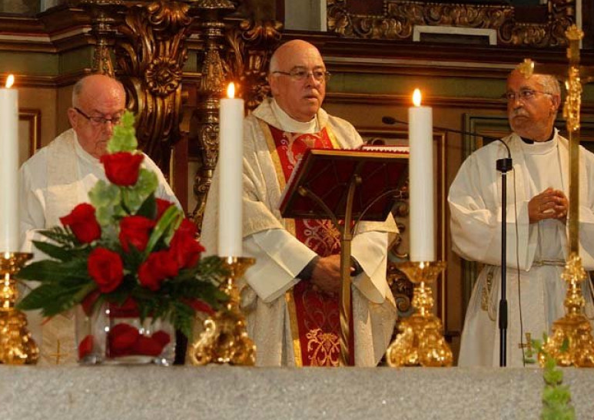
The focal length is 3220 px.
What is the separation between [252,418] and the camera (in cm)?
695

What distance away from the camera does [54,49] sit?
17.0 meters

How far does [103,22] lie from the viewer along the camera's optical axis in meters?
14.4

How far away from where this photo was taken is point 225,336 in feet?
24.3

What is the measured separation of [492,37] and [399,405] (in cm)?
1192

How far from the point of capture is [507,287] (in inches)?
575

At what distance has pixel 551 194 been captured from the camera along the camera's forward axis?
14.2 metres

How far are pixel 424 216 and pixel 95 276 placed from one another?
44.9 inches

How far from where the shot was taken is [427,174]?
25.4ft

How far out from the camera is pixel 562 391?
5472 mm

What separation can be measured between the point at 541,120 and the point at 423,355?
7489mm

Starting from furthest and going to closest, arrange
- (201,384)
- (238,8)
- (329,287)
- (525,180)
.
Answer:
(238,8) > (525,180) > (329,287) > (201,384)

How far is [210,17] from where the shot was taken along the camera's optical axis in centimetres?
1457

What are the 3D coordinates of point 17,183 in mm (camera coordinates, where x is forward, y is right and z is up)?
(7322, -635, 59)

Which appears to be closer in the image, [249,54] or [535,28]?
[249,54]

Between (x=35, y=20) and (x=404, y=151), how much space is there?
6204mm

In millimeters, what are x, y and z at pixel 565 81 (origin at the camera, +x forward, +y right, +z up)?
(8509, 710, 341)

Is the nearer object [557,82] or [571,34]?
[571,34]

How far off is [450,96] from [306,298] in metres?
5.78

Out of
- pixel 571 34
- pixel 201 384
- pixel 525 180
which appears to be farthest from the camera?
pixel 525 180

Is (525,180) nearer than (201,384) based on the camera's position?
No

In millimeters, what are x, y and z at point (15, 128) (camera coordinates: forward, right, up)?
(7384, -644, 187)

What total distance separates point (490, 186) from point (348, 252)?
423 cm
